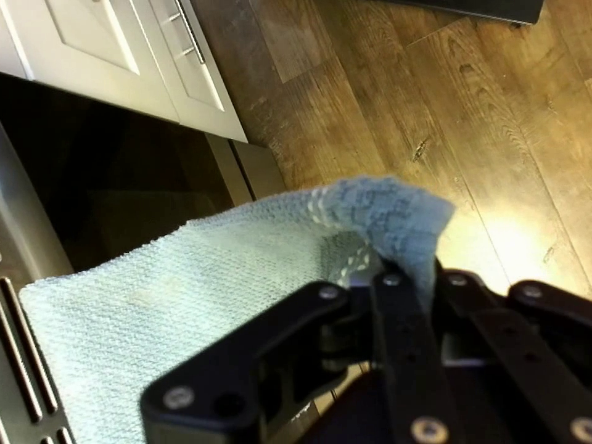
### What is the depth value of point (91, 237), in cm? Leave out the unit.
48.0

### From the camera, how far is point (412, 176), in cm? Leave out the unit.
107.7

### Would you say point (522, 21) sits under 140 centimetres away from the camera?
Yes.

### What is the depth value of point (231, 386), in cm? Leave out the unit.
8.9

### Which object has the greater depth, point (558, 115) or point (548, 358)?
point (558, 115)

